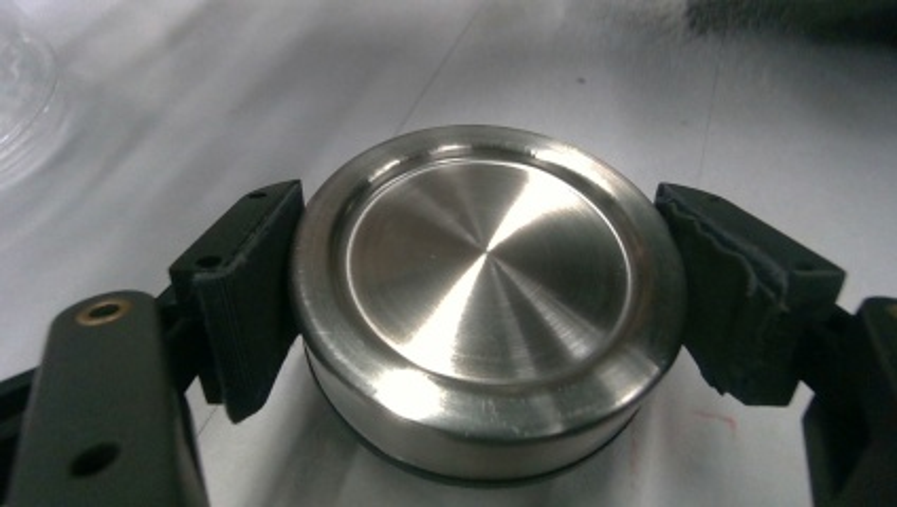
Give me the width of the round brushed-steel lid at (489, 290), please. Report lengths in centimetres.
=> Around 7.0 centimetres.
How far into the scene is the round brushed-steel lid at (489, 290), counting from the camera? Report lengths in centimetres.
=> Around 8.3 centimetres.
